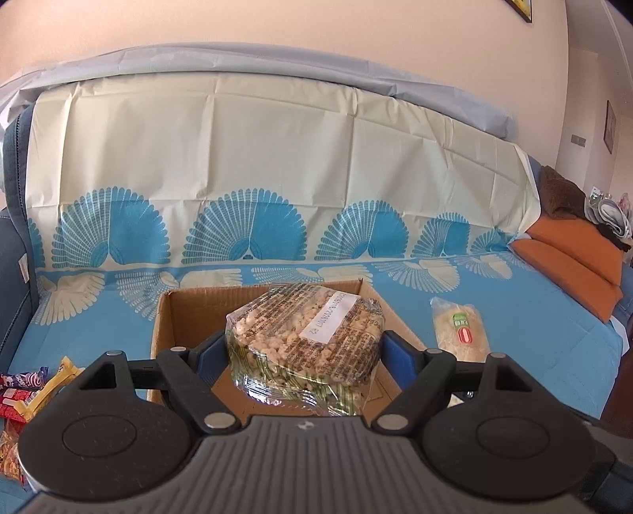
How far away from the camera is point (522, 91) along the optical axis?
0.92 metres

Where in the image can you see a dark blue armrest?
(12, 252)

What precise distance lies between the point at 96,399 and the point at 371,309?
124 millimetres

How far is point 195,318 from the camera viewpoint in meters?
0.36

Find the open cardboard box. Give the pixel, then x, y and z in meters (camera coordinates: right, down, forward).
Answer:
(165, 316), at (-0.168, 0.062, 0.315)

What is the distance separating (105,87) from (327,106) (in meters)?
0.48

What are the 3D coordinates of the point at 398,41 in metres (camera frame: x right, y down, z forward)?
(0.281, -0.690, 0.680)

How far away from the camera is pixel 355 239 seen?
0.71 meters

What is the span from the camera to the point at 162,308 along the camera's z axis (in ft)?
0.98

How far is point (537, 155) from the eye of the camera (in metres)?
1.11

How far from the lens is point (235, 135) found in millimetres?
532

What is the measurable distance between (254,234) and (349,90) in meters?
0.41

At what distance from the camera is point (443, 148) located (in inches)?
29.31

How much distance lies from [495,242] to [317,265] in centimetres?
74.2

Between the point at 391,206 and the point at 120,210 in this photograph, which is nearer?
the point at 120,210

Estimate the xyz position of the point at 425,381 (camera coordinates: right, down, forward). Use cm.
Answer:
(3.5, 3.5, 7.7)

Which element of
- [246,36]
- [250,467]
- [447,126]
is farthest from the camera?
[447,126]

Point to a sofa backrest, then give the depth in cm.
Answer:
(277,157), 58.0 cm

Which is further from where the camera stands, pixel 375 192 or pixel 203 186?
pixel 375 192

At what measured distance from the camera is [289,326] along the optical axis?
130mm
